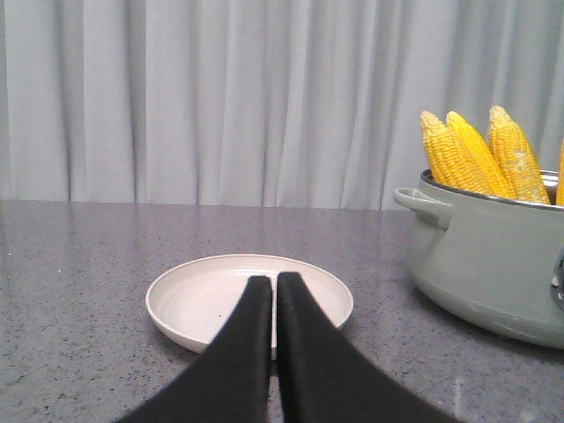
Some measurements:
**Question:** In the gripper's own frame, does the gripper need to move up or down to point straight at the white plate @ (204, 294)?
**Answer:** Down.

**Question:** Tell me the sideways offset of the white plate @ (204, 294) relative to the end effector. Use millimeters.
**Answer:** 67 mm to the left.

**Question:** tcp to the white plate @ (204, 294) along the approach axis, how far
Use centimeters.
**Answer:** Approximately 28.3 cm.

